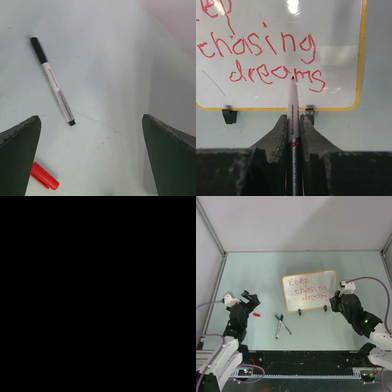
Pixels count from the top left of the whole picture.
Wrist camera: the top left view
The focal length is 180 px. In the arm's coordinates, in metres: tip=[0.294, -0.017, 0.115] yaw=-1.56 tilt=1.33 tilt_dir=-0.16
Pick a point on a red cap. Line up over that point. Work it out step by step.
Red cap: at (44, 176)
Spot straight below the gripper: (45, 140)
Error right in the image ≈ 0.002 m
Error up in the image ≈ -0.044 m
Image right, in the arm's axes = (cos(yaw), sin(yaw)) = (cos(-1.56), sin(-1.56)) = (0.011, -1.000)
Image up, in the arm's axes = (-sin(yaw), cos(yaw)) = (1.000, 0.011)
Move = error right · image right + error up · image up = 0.002 · (0.011, -1.000) + (-0.044) · (1.000, 0.011) = (-0.044, -0.002) m
New position = tip + move = (0.294, -0.017) + (-0.044, -0.002) = (0.250, -0.019) m
Length of the move = √((-0.044)² + (-0.002)²) = 0.044 m
Already lined up (within 0.02 m)? 0.044 ≥ 0.02, so no
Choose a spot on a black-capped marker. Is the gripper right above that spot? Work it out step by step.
Black-capped marker: at (51, 81)
Spot straight below the gripper: (45, 140)
Error right in the image ≈ -0.002 m
Error up in the image ≈ 0.083 m
Image right, in the arm's axes = (cos(yaw), sin(yaw)) = (cos(-1.56), sin(-1.56)) = (0.011, -1.000)
Image up, in the arm's axes = (-sin(yaw), cos(yaw)) = (1.000, 0.011)
Move = error right · image right + error up · image up = -0.002 · (0.011, -1.000) + 0.083 · (1.000, 0.011) = (0.083, 0.003) m
New position = tip + move = (0.294, -0.017) + (0.083, 0.003) = (0.377, -0.014) m
Length of the move = √(0.083² + 0.003²) = 0.083 m
Lined up (within 0.02 m)? 0.083 ≥ 0.02, so no
